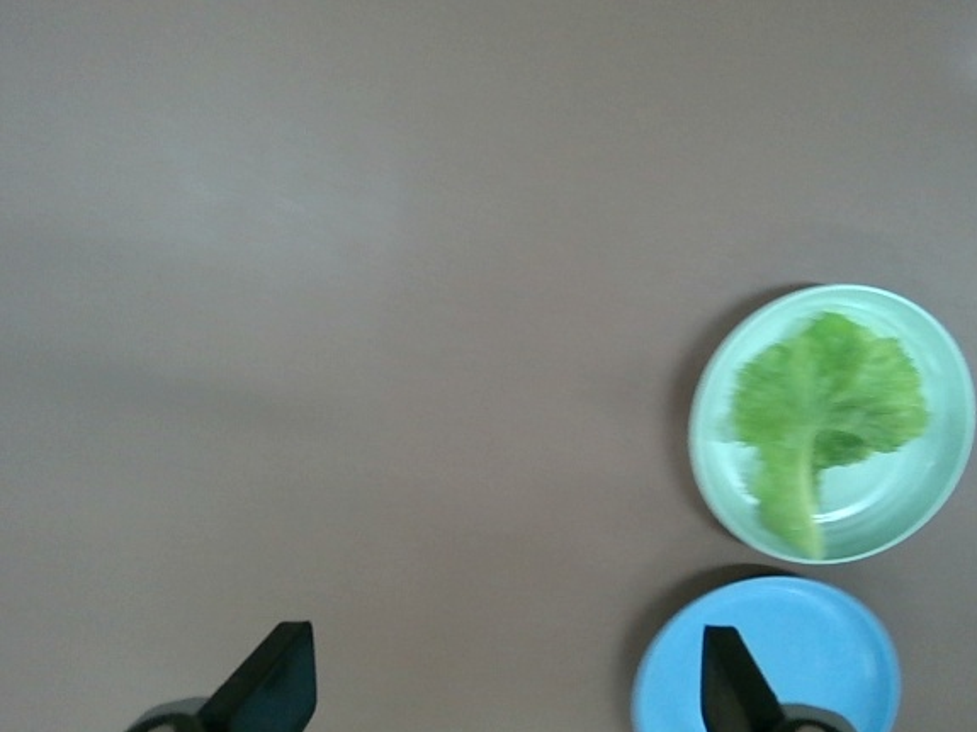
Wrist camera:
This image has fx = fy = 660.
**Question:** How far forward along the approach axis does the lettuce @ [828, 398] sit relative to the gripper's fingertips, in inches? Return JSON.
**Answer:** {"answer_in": 11.7}

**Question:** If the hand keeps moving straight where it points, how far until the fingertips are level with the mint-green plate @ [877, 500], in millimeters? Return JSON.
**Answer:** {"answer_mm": 319}

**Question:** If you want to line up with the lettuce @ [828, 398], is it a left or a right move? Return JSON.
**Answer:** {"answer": "right"}

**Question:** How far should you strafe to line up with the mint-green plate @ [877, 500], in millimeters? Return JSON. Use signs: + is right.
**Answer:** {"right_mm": 252}

